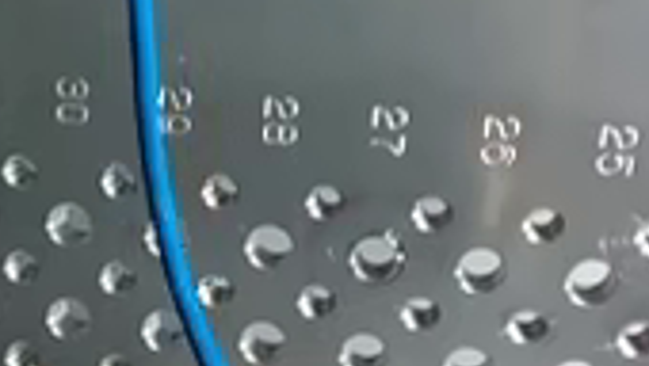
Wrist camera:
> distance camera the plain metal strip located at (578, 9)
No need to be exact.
About 8 in from the camera.
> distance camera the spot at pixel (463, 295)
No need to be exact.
About 9 in from the camera.
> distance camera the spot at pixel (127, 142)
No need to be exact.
About 9 in from the camera.
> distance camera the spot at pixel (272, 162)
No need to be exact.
About 9 in from the camera.
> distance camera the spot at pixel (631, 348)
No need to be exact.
About 9 in from the camera.
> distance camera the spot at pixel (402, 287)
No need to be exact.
About 9 in from the camera.
